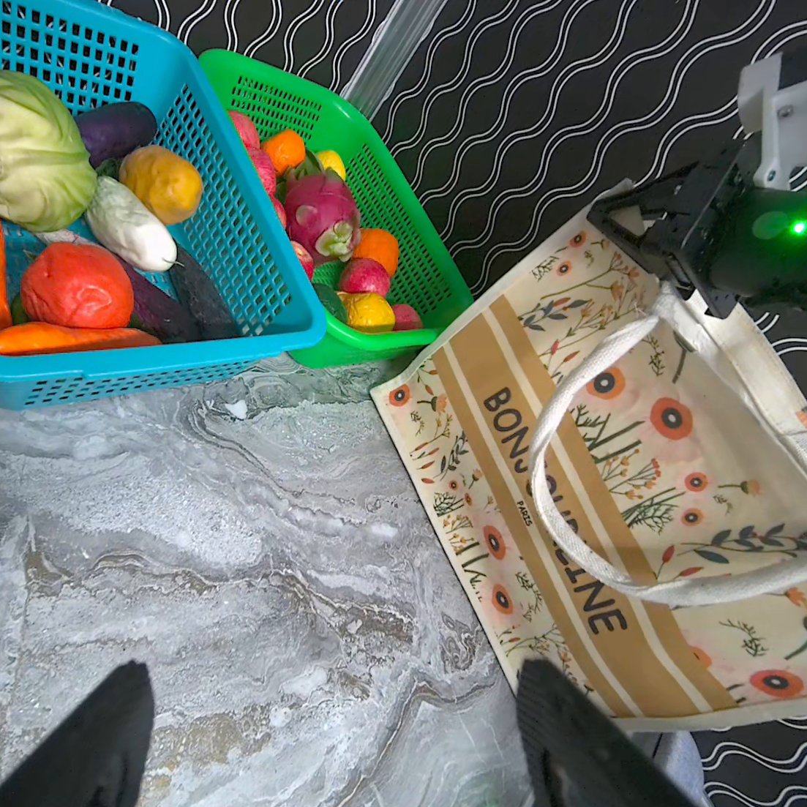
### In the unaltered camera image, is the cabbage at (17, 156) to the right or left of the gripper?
Left.

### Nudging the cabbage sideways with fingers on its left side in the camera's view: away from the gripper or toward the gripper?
Toward the gripper.

